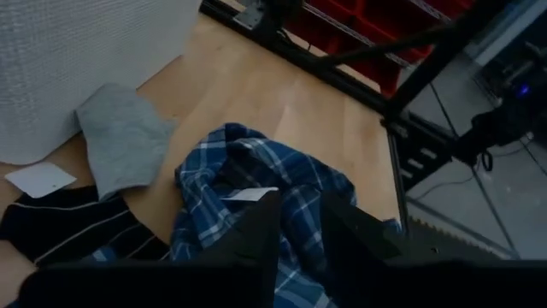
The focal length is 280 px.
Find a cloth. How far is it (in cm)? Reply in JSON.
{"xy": [126, 131], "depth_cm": 29.5}
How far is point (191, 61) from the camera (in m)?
0.495
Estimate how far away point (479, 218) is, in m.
2.202
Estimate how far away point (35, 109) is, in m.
0.224
